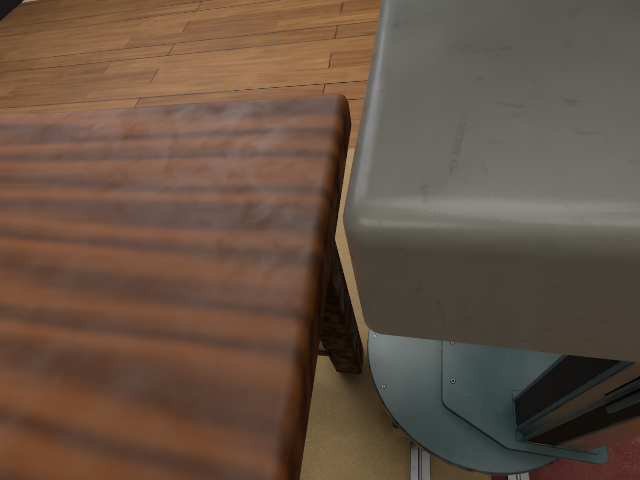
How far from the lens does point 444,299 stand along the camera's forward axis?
0.130m

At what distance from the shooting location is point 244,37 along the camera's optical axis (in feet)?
7.102

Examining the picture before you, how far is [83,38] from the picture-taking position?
2.561 meters

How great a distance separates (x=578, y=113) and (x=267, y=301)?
0.686ft

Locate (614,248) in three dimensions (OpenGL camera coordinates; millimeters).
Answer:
(72, -2, -92)

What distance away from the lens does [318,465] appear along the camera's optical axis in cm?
87.7

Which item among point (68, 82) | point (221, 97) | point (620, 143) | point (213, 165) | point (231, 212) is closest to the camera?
point (620, 143)

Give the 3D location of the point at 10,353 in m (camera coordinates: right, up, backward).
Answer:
(-0.230, -0.085, -0.281)

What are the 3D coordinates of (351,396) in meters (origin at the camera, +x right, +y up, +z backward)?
(0.079, -0.393, -0.948)

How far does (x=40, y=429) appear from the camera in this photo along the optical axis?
24.4 cm

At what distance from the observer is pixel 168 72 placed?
82.46 inches

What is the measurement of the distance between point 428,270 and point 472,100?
5.7 cm

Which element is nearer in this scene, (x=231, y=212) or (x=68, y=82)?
(x=231, y=212)

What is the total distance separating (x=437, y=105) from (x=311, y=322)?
0.176 metres

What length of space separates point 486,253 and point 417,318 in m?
0.052

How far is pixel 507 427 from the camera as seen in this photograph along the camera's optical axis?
2.171ft

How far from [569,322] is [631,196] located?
2.06 inches

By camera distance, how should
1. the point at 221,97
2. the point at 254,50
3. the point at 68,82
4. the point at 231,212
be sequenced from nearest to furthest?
the point at 231,212 → the point at 221,97 → the point at 254,50 → the point at 68,82

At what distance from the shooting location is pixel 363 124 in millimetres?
129

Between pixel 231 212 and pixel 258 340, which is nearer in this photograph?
pixel 258 340

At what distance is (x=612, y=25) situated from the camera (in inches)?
5.15

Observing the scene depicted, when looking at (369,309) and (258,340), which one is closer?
(369,309)

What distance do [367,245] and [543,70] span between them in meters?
0.084
